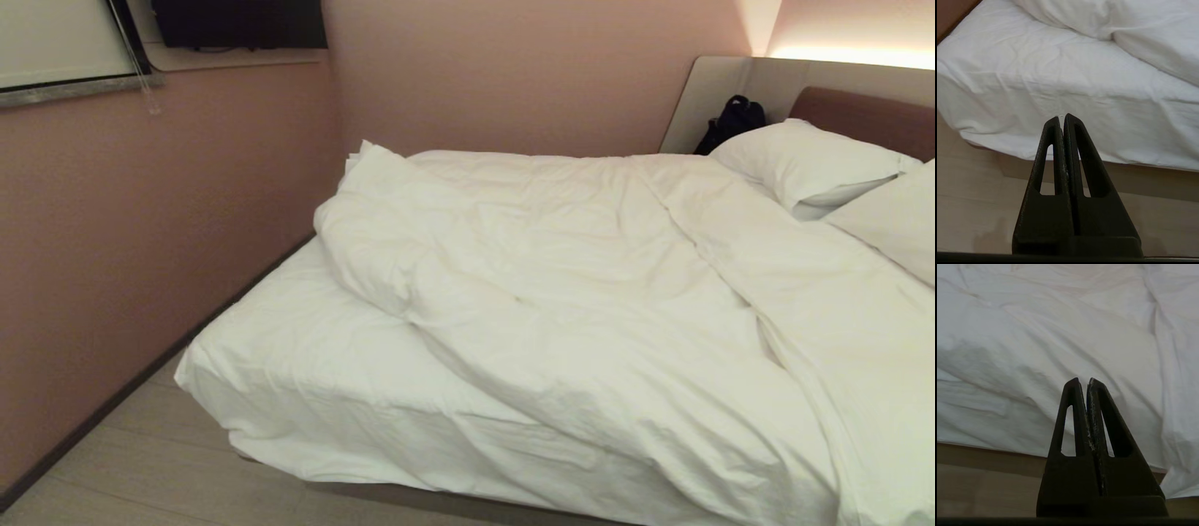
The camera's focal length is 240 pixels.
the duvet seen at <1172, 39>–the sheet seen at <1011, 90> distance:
39.4 cm
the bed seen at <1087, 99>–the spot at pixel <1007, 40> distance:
29.2 cm
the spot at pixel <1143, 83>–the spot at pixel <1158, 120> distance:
10.1 cm
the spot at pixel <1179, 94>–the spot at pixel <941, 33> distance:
192.1 cm
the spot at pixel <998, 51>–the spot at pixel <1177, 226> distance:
86.4 cm
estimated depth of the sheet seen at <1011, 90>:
61.8 cm
